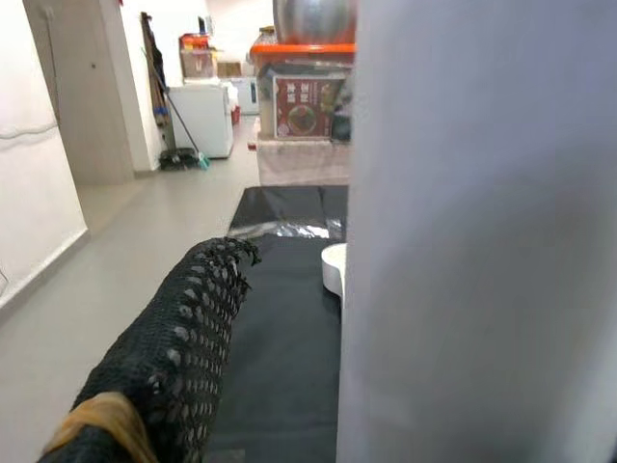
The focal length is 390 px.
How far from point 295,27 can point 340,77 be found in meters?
0.205

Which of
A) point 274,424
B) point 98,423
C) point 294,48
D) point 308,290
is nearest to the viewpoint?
point 98,423

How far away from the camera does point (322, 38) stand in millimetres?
1140

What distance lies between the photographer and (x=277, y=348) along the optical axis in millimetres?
328

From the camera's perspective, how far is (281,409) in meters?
0.273

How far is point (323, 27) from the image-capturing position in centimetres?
112.8

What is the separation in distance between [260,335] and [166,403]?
0.294 metres

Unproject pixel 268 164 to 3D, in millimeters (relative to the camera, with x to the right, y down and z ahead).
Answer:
(-133, -183, 1162)

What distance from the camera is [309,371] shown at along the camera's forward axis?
30.5 centimetres

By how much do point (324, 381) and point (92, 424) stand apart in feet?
0.868

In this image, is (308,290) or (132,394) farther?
(308,290)

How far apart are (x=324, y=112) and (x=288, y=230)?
69.4cm

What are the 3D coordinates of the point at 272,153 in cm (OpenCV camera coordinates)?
(-12.0, -21.3, 115.3)

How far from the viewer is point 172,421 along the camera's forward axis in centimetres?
6.1

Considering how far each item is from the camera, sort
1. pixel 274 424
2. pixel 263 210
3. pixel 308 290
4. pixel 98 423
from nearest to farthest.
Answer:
pixel 98 423
pixel 274 424
pixel 308 290
pixel 263 210

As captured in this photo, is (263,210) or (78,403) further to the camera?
(263,210)

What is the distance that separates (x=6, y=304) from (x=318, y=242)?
150.4 cm

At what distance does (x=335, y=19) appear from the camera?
1125 mm

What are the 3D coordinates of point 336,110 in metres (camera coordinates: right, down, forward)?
(0.069, -0.339, 1.149)

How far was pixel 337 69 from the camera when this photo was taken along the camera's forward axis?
3.648 feet

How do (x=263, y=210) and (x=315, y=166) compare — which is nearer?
(x=263, y=210)

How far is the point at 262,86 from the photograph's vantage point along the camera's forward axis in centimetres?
115.1

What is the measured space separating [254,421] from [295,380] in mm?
45
